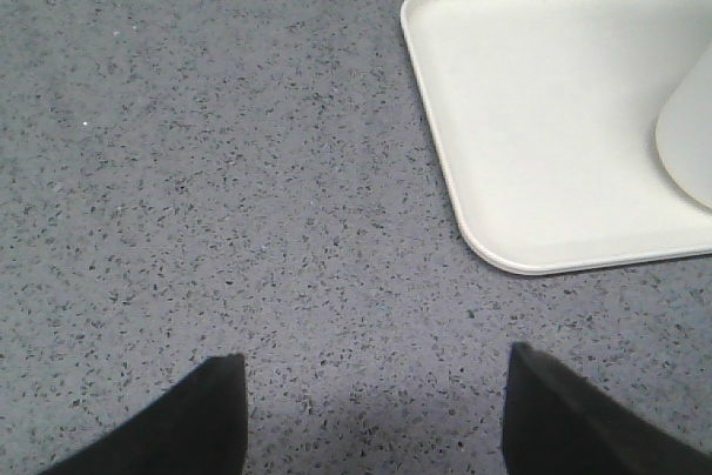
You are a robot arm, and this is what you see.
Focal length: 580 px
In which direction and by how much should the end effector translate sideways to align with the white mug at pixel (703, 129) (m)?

right by 0.15 m

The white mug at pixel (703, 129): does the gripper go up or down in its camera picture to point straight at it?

up

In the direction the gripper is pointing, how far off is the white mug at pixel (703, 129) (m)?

approximately 0.17 m

